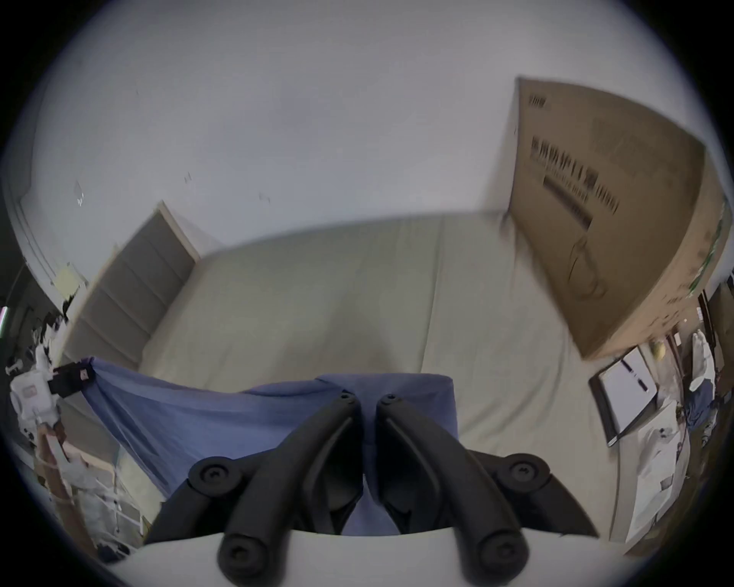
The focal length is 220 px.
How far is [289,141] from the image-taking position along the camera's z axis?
1.874 ft

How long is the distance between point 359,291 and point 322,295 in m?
0.10

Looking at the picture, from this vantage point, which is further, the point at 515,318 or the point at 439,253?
the point at 439,253

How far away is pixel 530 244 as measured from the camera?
55.2 centimetres

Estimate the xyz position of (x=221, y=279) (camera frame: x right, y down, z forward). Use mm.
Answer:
(-571, -56, 733)

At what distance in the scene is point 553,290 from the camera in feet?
1.43

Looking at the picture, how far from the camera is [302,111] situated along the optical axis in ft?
1.61

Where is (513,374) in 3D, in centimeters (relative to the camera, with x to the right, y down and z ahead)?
(28.4, 15.5, 34.2)

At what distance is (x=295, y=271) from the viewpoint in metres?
0.66

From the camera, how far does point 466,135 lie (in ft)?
1.69

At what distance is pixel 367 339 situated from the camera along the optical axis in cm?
45.9

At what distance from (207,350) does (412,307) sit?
593 millimetres

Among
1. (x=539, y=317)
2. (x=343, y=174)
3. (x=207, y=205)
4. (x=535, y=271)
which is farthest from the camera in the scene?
(x=207, y=205)

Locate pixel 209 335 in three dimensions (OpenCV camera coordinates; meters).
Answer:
(-0.488, 0.128, 0.555)

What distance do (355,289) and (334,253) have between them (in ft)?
0.60

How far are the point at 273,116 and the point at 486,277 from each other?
0.80 metres

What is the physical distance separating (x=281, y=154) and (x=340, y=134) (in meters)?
0.21

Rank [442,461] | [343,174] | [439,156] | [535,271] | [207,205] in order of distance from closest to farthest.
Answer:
1. [442,461]
2. [535,271]
3. [439,156]
4. [343,174]
5. [207,205]

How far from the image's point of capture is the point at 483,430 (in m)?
0.29

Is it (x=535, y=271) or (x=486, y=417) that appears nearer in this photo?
(x=486, y=417)

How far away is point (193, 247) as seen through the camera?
3.021 ft

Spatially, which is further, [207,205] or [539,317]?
[207,205]

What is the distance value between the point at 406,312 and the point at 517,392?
11.54 inches
